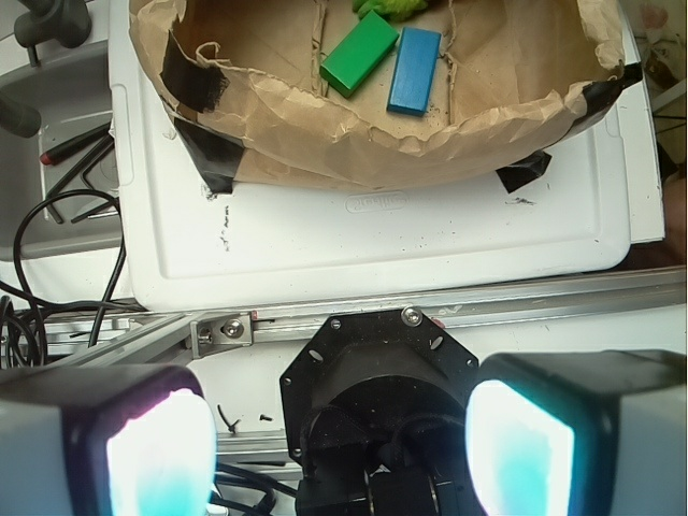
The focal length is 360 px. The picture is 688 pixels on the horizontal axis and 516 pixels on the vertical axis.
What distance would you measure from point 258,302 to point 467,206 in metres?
0.18

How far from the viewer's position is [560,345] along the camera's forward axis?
272 millimetres

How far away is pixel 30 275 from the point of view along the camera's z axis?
0.28m

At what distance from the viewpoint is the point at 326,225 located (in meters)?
0.27

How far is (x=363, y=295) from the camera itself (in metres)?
0.27

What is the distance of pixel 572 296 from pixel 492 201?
10.0 centimetres

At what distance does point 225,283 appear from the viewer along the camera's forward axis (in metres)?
0.27

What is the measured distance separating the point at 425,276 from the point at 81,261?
0.898 feet

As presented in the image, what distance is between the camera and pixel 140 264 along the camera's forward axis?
268 mm

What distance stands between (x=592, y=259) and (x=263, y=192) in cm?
26.7

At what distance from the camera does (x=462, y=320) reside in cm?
27.1

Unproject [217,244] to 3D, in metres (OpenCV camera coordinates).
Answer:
(-0.084, -0.014, 0.272)

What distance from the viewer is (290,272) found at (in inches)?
10.64

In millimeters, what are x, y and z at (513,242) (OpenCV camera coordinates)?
(147, -16, 275)

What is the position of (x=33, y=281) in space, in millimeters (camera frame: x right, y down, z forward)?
(-241, 15, 274)

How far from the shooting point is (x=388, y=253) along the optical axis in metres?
0.27

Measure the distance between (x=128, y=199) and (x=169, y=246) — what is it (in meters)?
0.05

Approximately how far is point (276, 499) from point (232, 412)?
0.243 ft
